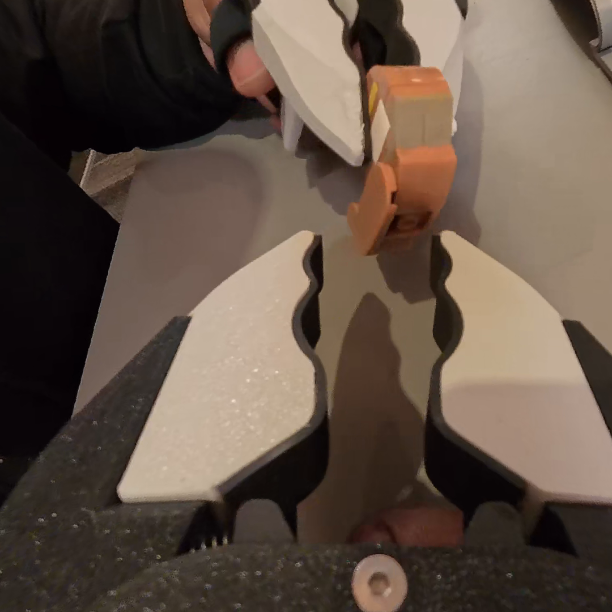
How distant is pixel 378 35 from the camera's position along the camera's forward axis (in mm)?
164

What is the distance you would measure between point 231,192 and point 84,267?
0.330 feet

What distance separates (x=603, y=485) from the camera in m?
0.060

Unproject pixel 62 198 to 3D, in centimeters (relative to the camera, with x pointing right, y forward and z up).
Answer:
(-14.3, 30.2, 6.8)

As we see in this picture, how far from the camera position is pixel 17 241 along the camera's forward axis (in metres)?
0.266

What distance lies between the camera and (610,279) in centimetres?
14.4

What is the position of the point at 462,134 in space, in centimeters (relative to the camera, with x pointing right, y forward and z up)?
(7.8, 20.7, 8.5)

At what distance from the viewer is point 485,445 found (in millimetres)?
67

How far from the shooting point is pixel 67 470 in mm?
73

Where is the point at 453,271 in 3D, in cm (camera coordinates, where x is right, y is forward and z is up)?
(3.6, 10.4, 0.9)

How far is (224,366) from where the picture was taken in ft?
0.282

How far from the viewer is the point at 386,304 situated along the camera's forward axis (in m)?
0.190

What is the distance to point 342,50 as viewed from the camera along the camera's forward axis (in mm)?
129
